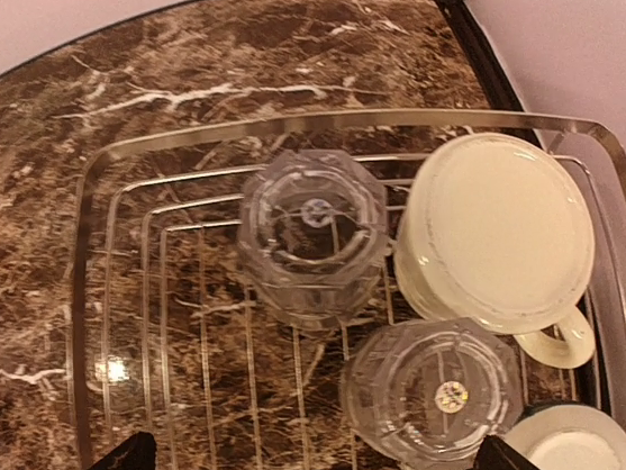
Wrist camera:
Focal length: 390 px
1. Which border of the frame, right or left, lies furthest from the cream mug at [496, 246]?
left
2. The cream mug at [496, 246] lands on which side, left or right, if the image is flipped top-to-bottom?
right
